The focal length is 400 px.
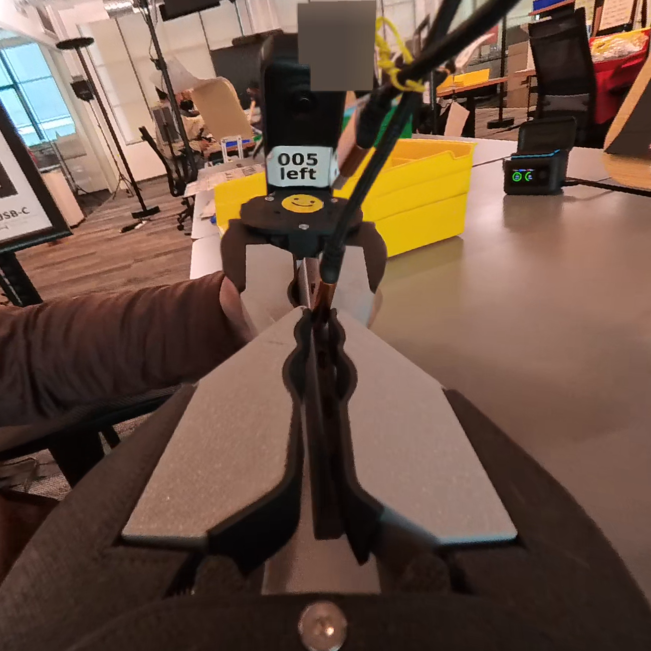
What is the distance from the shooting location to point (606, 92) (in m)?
2.260

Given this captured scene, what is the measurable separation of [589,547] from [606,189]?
65.5 centimetres

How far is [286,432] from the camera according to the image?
0.082 meters

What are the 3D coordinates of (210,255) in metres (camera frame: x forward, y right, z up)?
(0.650, -0.183, 0.109)

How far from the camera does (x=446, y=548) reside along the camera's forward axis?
61 millimetres

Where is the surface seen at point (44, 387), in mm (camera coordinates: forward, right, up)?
(354, -250, -56)

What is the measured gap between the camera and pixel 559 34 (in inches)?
88.33

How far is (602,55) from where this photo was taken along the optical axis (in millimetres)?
2514

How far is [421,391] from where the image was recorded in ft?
0.309

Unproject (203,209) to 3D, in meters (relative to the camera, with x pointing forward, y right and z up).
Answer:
(0.983, -0.293, 0.274)

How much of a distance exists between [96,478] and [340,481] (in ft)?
0.201

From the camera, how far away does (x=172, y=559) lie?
58 millimetres

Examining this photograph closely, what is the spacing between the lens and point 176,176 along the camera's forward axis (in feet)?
13.532

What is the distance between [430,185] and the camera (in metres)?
0.464

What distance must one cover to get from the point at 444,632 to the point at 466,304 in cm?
34.8
